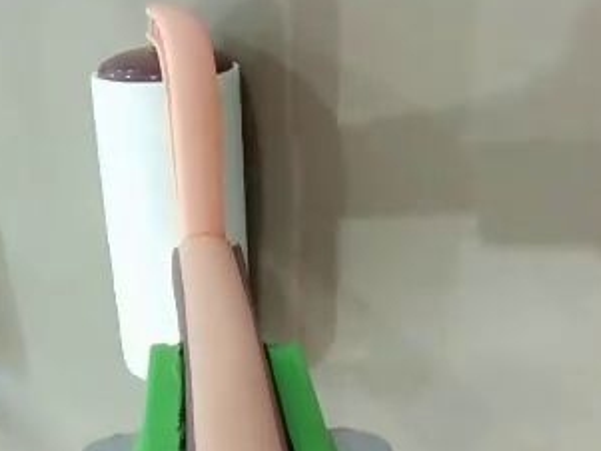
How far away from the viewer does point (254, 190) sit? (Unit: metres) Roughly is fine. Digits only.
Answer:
0.24
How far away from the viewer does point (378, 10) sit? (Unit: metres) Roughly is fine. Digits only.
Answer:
0.19
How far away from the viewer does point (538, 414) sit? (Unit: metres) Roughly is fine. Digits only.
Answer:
0.19
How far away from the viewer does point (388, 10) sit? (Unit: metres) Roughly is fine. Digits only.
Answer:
0.19
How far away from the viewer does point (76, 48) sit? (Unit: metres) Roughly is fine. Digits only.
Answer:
0.29
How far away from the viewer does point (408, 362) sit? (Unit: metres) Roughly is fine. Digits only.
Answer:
0.22
